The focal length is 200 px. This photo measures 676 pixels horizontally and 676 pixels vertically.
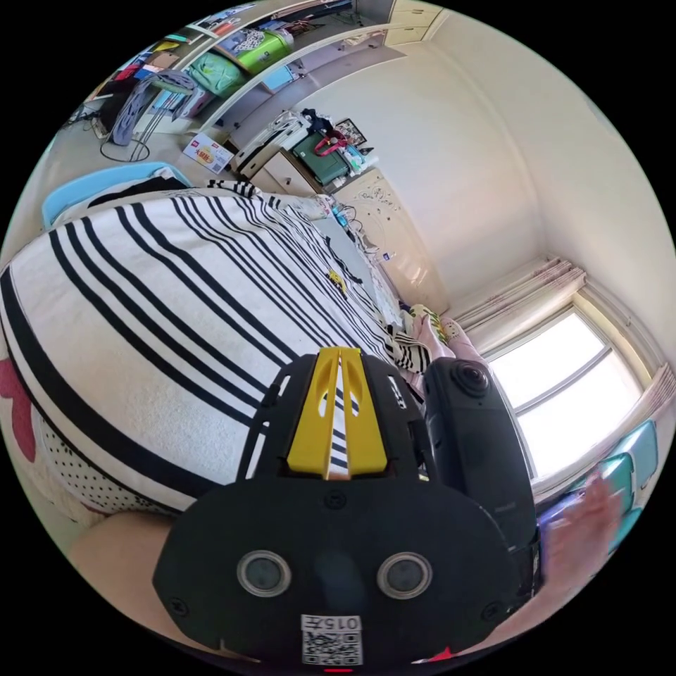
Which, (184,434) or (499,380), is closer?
(184,434)

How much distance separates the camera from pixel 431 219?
1.795 meters

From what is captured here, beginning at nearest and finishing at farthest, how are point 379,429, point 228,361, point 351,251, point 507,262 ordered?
point 379,429
point 228,361
point 351,251
point 507,262

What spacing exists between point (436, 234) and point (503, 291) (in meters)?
1.059

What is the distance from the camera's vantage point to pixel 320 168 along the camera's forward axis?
129.5cm

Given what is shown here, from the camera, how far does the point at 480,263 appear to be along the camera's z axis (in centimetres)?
202.8

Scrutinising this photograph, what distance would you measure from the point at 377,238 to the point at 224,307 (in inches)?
83.73

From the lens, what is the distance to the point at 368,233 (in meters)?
1.701

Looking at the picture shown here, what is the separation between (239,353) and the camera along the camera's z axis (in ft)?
0.490

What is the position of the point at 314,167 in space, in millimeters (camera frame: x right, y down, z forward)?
(-227, -1521, 1284)

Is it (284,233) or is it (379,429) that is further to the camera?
(284,233)

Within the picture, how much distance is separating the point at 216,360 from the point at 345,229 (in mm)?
1584

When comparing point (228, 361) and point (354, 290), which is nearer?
point (228, 361)

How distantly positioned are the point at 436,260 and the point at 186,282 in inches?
99.92

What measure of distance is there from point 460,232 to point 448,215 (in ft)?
0.793

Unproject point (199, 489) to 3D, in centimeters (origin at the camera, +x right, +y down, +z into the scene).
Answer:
(-7.7, 7.9, 7.4)

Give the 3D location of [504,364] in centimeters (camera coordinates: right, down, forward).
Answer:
(183.2, 22.4, 175.9)

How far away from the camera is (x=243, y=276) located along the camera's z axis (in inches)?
7.77

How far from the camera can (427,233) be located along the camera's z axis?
74.92 inches

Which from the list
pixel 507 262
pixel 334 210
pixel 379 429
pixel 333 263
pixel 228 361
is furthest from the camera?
pixel 507 262

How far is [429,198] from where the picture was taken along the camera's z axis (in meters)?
1.646

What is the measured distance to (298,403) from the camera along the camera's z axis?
8.3 cm

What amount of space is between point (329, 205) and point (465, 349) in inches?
62.15
